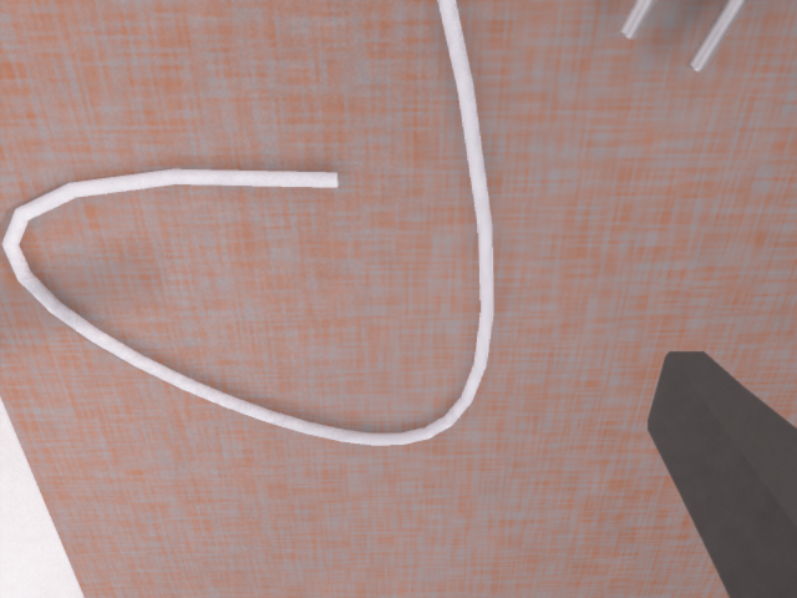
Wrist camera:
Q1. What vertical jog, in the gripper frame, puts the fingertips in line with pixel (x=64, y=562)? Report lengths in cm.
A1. 15 down

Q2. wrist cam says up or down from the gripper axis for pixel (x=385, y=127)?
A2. up

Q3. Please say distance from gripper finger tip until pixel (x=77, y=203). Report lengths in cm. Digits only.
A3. 11

